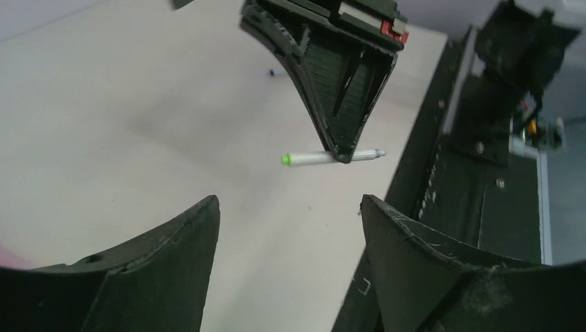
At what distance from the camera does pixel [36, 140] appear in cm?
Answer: About 37.6 centimeters.
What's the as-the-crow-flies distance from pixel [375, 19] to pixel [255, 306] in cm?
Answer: About 24.1 centimeters.
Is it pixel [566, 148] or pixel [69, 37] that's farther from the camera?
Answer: Pixel [69, 37].
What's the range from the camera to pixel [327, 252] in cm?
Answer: About 29.4 centimeters.
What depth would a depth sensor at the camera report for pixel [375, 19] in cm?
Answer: About 18.1 centimeters.
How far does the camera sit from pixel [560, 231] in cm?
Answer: About 31.6 centimeters.
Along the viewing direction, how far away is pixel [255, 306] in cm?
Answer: About 25.9 centimeters.
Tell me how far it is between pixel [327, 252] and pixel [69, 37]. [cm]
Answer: About 60.6 centimeters.
